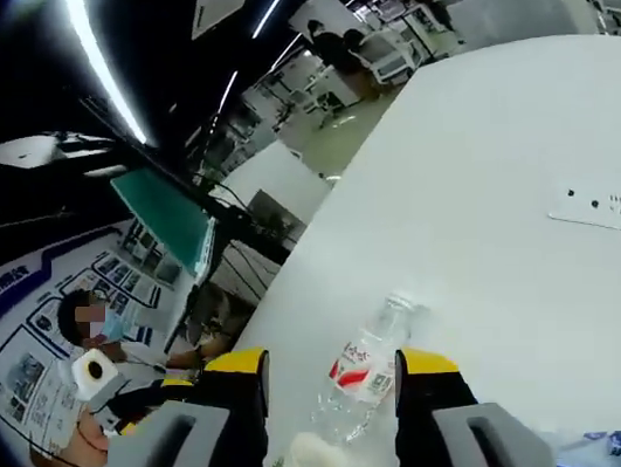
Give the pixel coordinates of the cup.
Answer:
[316,464]

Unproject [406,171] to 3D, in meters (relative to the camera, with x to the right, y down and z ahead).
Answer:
(0.164, -0.108, 0.393)

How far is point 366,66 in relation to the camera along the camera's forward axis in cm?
215.5

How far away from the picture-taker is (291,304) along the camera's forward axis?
422mm

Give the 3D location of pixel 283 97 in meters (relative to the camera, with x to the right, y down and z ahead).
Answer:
(-0.608, -2.878, 4.661)

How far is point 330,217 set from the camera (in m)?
0.499

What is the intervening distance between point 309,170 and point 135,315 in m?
2.690

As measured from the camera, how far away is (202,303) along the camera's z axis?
7.050 feet

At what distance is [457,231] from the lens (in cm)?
25.2

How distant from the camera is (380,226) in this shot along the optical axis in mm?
366

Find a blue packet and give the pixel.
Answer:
[598,460]

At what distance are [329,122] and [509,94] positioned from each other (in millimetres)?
4262

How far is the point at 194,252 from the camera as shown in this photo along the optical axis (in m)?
0.489

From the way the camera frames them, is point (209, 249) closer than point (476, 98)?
No

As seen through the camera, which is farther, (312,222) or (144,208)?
(312,222)

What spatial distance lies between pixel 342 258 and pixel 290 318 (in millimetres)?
136

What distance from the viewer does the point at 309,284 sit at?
0.420 m

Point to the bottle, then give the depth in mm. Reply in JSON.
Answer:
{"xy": [366, 365], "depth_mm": 188}

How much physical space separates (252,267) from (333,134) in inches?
104.79

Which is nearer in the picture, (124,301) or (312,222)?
(312,222)
